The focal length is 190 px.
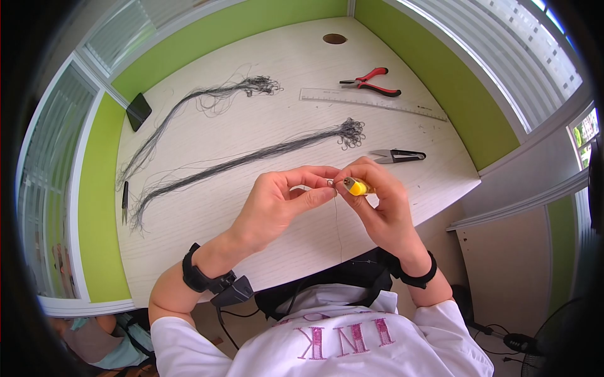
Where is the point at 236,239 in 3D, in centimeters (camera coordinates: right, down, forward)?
(-7.4, 5.3, 17.7)

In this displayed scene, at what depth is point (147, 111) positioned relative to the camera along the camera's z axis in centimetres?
35.1

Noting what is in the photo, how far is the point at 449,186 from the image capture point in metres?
0.278

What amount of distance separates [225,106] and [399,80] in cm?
36.8

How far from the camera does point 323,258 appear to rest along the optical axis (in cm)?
26.0

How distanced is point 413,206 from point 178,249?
1.310ft

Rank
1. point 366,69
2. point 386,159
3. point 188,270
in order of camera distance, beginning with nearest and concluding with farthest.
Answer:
point 188,270 → point 386,159 → point 366,69

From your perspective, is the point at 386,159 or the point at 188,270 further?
the point at 386,159

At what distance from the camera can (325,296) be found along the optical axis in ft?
1.181

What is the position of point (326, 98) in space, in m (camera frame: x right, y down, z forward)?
(0.029, -0.160, 0.331)

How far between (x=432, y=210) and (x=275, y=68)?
0.414 metres

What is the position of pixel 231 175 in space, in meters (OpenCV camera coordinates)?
(-0.130, -0.016, 0.298)

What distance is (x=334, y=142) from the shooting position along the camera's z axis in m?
0.306

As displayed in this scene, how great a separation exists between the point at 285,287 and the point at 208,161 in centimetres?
33.0

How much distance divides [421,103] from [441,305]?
1.250ft

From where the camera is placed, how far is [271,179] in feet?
0.637

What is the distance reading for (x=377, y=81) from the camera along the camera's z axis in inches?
13.33

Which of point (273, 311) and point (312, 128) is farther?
point (273, 311)

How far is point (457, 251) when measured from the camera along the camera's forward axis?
2.751 ft

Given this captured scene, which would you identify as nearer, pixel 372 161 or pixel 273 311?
pixel 372 161

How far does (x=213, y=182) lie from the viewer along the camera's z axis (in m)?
0.296

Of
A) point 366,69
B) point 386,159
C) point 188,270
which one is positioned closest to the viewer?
point 188,270

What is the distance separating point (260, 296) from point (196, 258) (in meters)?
0.372
